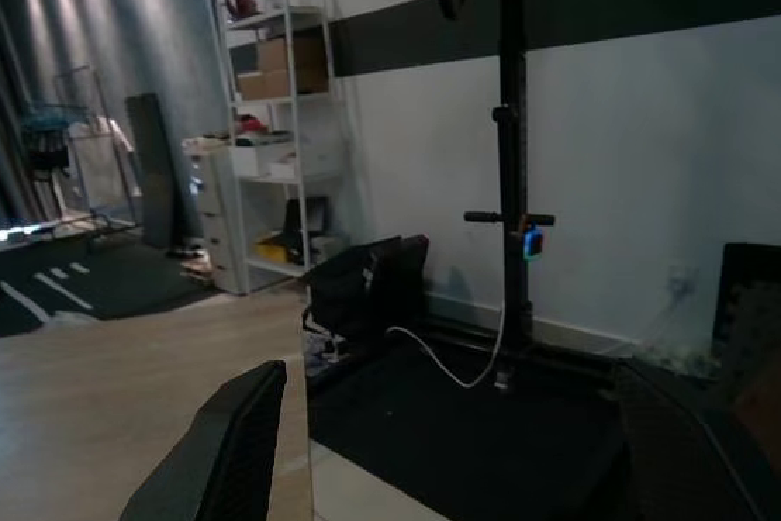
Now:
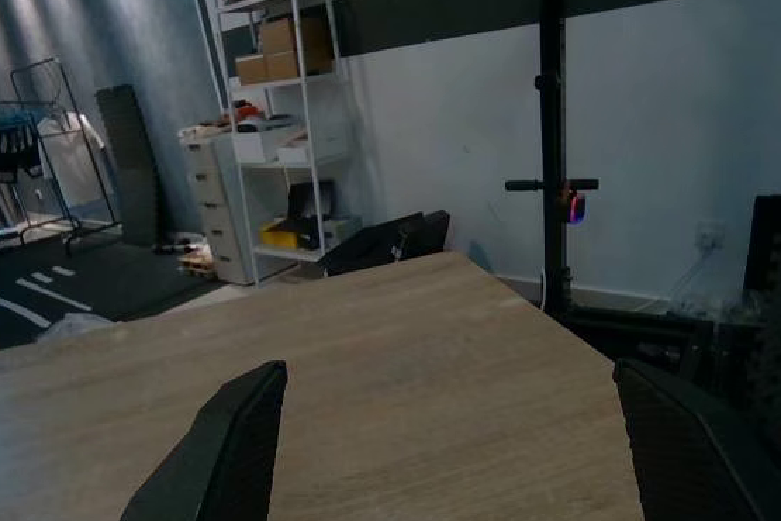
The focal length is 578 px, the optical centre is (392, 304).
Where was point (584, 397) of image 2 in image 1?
hidden
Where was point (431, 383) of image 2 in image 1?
[140, 442]
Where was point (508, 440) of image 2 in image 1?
hidden
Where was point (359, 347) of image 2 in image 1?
[122, 393]
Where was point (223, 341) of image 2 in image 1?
[18, 373]
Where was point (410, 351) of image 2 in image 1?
[158, 403]
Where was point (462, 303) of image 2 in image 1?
[252, 353]
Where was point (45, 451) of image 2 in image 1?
out of view
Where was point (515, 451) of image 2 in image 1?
out of view
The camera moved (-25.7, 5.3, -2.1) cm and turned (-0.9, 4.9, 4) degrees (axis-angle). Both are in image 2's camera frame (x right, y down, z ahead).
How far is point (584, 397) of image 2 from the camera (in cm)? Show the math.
Match in image 1: hidden, so can't triangulate
Depth ≈ 40.8 cm
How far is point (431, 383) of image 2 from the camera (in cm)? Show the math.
Match in image 1: (140, 442)
Lens distortion: small
With the camera's turn undone = (140, 442) rotated by (0.9, -4.9, -4) degrees = (90, 458)
Shift in x = 90 - 431 = -341 px
Pixels from centre = 90 - 392 = -302 px
Depth = (focal length × move right - pixels from centre × move ahead) / shift = (578 × (-25.7) - (-302) × (-2.1)) / (-341) = (-14854.6 - 634.2) / (-341) = -15488.8 / (-341) = 45.4 cm
